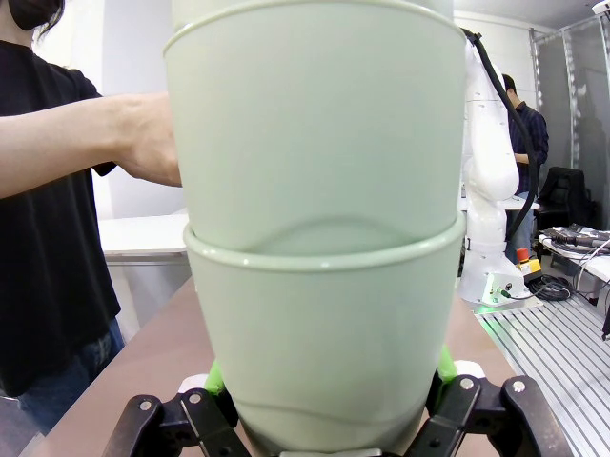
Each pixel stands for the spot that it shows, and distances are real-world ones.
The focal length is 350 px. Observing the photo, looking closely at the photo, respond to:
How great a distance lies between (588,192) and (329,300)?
155.26 inches

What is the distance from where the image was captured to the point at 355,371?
77mm

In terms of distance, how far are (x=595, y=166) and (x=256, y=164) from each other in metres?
3.921

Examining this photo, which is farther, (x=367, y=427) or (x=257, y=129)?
(x=367, y=427)

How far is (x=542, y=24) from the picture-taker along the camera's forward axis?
2.911 metres

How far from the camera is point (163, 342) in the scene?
0.527 metres

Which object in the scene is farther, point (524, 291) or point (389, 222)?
point (524, 291)

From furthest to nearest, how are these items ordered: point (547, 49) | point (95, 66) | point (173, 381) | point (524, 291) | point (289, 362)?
point (547, 49) → point (95, 66) → point (524, 291) → point (173, 381) → point (289, 362)

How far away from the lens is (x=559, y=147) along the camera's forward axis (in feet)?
10.036

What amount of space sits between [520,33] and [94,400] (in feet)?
15.977

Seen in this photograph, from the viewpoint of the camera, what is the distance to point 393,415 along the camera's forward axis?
0.088 m

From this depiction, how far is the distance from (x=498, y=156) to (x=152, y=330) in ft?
2.768

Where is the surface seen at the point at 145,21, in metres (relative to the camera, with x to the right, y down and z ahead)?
(-1.176, -1.573, 2.015)

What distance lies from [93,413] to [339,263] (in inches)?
17.98

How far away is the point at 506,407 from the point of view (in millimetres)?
79

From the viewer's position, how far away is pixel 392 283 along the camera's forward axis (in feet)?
0.231

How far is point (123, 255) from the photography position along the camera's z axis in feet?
3.808

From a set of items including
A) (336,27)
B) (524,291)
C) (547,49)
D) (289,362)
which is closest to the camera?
(336,27)

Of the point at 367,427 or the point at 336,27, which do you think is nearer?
the point at 336,27

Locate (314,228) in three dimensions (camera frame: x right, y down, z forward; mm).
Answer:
(2, -1, 66)

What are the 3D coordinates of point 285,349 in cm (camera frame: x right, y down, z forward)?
(-0.4, 2.6, 7.5)

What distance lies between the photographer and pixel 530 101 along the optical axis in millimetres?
3334

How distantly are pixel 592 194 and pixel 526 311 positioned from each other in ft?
9.938
